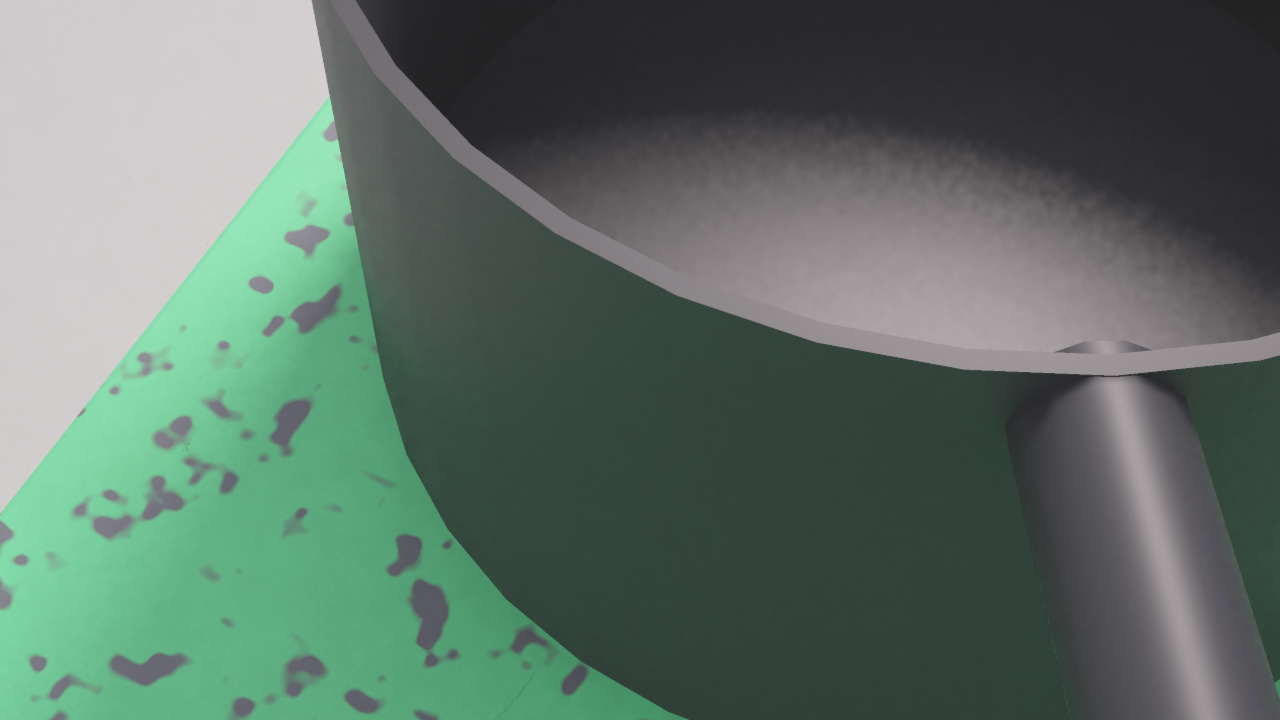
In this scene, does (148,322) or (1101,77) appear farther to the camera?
(148,322)

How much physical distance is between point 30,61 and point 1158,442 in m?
1.10

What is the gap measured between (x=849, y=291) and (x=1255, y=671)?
181mm

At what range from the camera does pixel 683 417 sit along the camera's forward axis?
290 mm

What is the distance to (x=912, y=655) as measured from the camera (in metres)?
0.32

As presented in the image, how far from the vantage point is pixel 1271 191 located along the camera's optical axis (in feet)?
1.39

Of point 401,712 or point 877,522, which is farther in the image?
point 401,712

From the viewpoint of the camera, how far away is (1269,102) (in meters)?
0.44

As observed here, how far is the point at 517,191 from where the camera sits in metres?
0.28

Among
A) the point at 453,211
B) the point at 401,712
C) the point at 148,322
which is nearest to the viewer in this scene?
the point at 453,211

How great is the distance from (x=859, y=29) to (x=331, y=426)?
133mm

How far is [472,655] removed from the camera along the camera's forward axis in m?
0.37

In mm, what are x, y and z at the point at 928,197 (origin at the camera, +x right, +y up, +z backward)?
(54, 30, -421)

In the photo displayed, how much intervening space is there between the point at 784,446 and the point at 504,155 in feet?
0.51

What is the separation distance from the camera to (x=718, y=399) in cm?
28.3

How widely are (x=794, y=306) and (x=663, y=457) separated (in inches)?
4.35

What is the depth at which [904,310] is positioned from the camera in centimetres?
40.6

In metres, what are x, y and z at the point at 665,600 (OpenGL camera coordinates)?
(0.004, -0.035, -0.333)

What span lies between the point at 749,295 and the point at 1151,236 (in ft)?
0.25

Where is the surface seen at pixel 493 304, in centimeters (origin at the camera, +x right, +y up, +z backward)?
(-1.9, 0.7, -30.1)

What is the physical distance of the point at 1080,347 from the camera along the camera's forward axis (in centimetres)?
26.7

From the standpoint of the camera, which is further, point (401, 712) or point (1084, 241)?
point (1084, 241)

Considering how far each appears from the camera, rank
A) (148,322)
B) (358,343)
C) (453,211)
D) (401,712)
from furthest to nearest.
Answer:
(148,322), (358,343), (401,712), (453,211)
